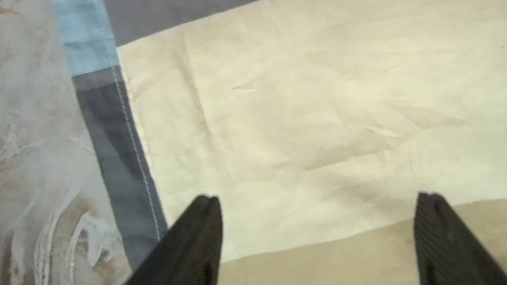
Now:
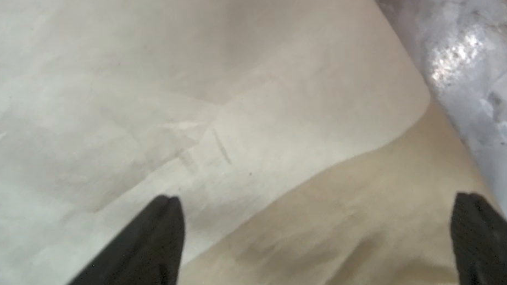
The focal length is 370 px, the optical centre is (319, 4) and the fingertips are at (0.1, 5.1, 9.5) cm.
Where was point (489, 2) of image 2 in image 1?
out of view
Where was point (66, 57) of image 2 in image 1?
[326, 54]
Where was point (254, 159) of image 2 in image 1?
[431, 175]
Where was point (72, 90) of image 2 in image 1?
[315, 77]
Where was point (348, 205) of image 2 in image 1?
[490, 231]
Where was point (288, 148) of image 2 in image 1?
[460, 176]
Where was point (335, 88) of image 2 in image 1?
out of view
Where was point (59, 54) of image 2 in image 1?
[322, 50]
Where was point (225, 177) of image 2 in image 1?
[404, 180]
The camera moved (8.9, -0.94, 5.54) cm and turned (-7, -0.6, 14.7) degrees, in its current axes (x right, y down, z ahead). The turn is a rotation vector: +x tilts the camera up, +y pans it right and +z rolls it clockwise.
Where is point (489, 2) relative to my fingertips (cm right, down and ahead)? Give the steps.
Match in image 1: out of view, so can't triangulate
Depth ≈ 12.6 cm
Right of the camera = (x − centre x) × depth / focal length = (489 − 319) × 12.6 / 370 = 5.8 cm
Down from the camera = (y − centre y) × depth / focal length = (2 − 4) × 12.6 / 370 = -0.1 cm
Offset = (right, down, depth) − fingertips = (5.8, -0.1, 12.6) − (0.1, 5.1, 9.5) = (5.7, -5.2, 3.1) cm
Would the fingertips close on that exact spot? no
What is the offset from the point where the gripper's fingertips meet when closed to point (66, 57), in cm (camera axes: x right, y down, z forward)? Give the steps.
Match in image 1: (326, 54)
Lens distortion: small
Corrected for the turn = (326, 54) rotated by (7, 0.6, -14.7) degrees = (336, 5)
Disparity in x = 336 − 66 = 270 px
Pixels from centre = 336 − 319 = 17 px
Depth = (focal length × move right − pixels from centre × move ahead) / disparity = (370 × 8.9 − 17 × 5.54) / 270 = (3293 − 94.18) / 270 = 3198.82 / 270 = 11.8 cm
Right of the camera = (x − centre x) × depth / focal length = (66 − 319) × 11.8 / 370 = -8.1 cm
Down from the camera = (y − centre y) × depth / focal length = (57 − 4) × 11.8 / 370 = 1.7 cm
Offset = (right, down, depth) − fingertips = (-8.1, 1.7, 11.8) − (0.1, 5.1, 9.5) = (-8.2, -3.4, 2.3) cm
Would the fingertips close on that exact spot? no
